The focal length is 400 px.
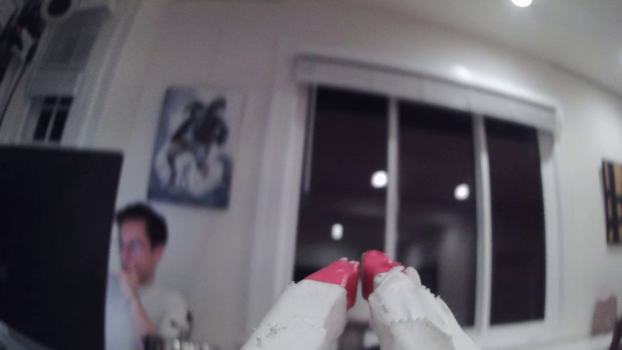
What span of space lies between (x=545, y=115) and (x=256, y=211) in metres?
1.233

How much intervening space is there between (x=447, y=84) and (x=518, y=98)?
1.105 feet

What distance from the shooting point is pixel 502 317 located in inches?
49.90

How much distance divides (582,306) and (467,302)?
0.599 m

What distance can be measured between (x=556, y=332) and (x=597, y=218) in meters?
0.550

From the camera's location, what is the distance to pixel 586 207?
1383mm

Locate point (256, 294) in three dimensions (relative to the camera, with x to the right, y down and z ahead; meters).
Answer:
(-0.202, 0.325, 1.112)

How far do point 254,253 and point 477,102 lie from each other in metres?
0.979

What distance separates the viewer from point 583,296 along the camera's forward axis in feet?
4.189

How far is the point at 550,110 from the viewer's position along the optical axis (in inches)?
57.00

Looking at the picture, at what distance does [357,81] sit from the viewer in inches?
53.49

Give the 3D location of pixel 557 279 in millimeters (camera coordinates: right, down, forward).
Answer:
(913, 383, 1283)

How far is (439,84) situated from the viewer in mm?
1405

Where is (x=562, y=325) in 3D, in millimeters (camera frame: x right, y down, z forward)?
(952, 577, 1234)

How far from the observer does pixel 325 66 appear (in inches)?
52.82

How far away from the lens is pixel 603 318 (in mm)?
1258

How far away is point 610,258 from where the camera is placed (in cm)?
133.9

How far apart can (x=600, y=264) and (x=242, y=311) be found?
4.861 ft
